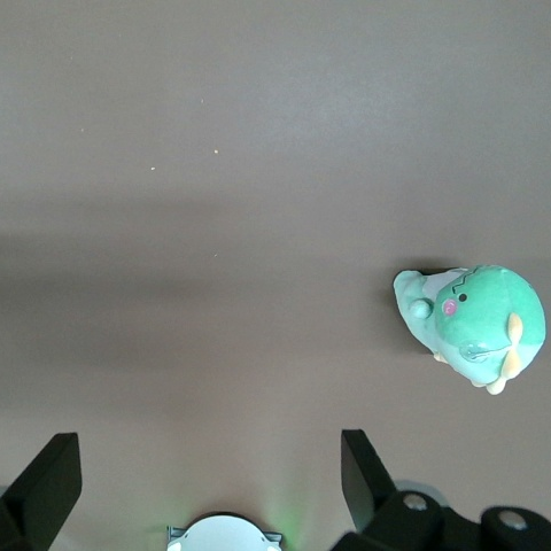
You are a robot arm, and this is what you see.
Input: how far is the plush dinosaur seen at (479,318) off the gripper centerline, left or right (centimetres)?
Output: right: 24.8
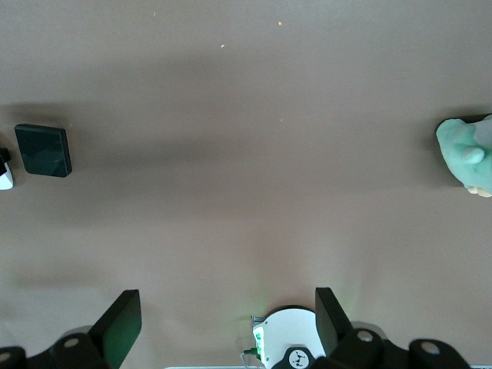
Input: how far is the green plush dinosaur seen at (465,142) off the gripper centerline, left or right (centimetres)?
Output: right: 31.0
